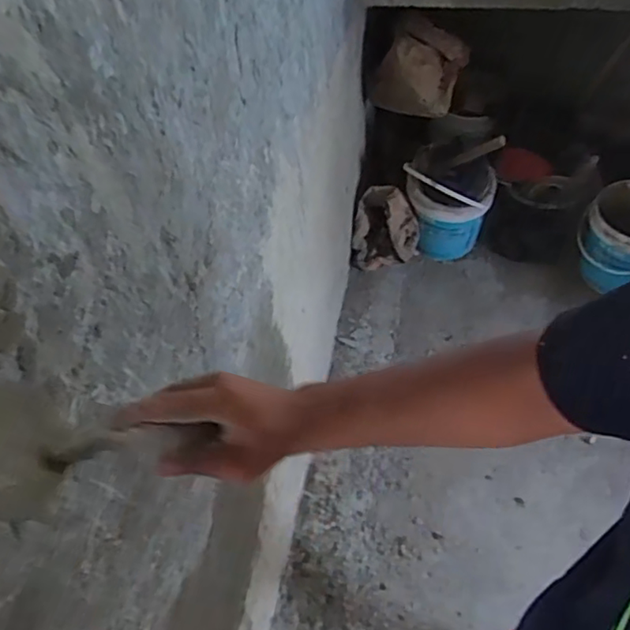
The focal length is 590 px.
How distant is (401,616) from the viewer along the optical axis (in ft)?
4.62

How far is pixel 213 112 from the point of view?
0.73 m

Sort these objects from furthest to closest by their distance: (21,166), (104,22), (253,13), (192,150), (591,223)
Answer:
(591,223) > (253,13) > (192,150) > (104,22) > (21,166)

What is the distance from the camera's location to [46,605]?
0.51 meters

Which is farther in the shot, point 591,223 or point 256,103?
point 591,223

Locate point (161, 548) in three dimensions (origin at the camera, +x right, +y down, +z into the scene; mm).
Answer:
(-179, 273, 720)

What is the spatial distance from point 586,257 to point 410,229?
532 mm

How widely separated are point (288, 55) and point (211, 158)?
0.38 m

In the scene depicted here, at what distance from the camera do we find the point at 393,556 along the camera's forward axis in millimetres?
1478

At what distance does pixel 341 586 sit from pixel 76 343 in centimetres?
113.8

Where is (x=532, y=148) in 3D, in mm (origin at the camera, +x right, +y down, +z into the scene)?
(656, -504, 1729)

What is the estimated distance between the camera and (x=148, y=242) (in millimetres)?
610

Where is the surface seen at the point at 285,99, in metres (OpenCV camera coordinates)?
(-0.051, -0.377, 1.017)

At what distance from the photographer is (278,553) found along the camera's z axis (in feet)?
4.70

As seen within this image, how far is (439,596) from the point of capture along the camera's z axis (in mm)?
1426

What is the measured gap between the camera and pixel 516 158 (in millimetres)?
1765

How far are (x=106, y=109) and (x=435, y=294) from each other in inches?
58.15

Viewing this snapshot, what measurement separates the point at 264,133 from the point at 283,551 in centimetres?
98.9

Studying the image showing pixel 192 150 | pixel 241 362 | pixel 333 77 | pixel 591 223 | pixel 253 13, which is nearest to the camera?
pixel 192 150

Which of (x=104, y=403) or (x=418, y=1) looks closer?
(x=104, y=403)

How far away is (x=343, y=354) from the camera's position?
1.74 metres

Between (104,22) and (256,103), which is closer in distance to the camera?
(104,22)

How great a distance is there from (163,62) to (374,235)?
1.33m
